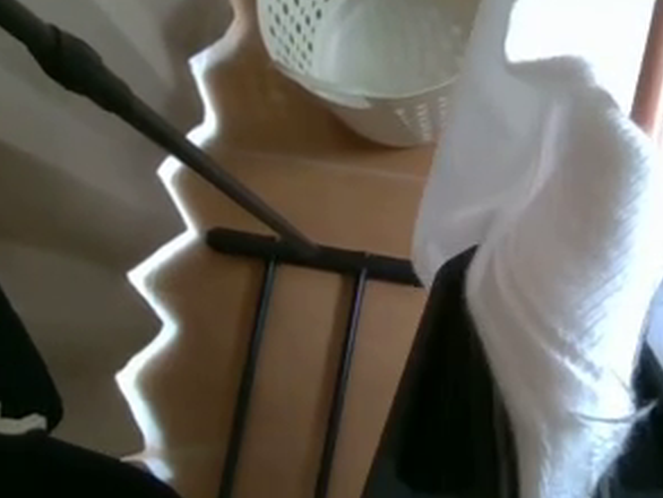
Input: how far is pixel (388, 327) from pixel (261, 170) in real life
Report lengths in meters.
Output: Around 0.377 m.
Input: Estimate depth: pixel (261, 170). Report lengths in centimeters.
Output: Roughly 140.4 cm from the viewpoint.
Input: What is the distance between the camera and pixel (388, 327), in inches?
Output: It's roughly 50.4 in from the lens.
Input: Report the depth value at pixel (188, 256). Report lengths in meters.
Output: Estimated at 1.383 m.
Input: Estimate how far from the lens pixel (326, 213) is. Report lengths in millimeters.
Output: Roughly 1353 mm.
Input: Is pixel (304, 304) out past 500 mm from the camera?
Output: Yes
